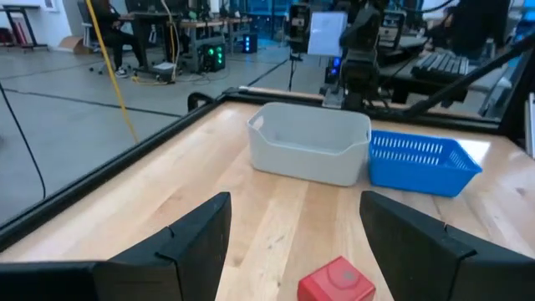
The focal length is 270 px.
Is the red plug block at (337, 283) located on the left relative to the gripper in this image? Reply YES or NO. NO
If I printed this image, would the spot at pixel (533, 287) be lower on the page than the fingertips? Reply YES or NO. YES
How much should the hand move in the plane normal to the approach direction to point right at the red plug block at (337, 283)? 51 millimetres right / 139 millimetres down
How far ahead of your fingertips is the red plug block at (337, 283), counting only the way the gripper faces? 93 millimetres
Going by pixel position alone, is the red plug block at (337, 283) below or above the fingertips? below
